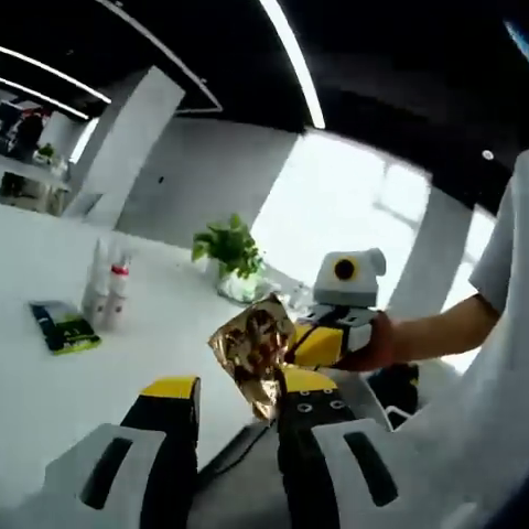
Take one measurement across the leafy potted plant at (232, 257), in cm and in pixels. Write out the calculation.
Real size ~ 43.6 cm
Edges: (207, 228), (256, 285)
Size in pixels = sqrt((256 - 207)**2 + (285 - 228)**2) = 75 px
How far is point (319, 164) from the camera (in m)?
2.521
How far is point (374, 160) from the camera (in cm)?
224.5
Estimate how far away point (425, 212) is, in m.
1.955
